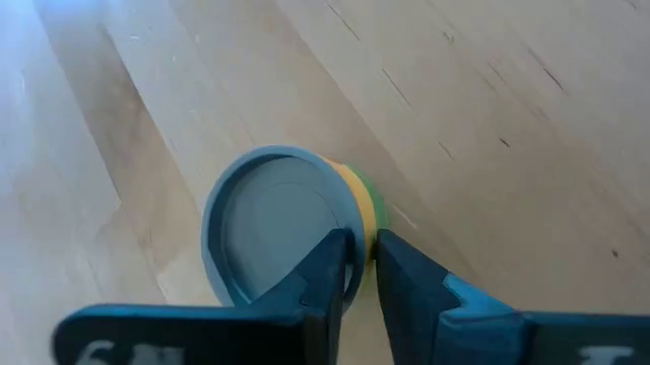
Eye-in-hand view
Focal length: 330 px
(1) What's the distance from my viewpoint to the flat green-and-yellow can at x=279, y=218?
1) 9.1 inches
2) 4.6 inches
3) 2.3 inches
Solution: 2
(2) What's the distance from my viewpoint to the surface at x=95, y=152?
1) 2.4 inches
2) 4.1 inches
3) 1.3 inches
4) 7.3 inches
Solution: 4
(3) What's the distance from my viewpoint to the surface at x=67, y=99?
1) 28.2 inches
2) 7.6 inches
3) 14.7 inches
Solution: 2
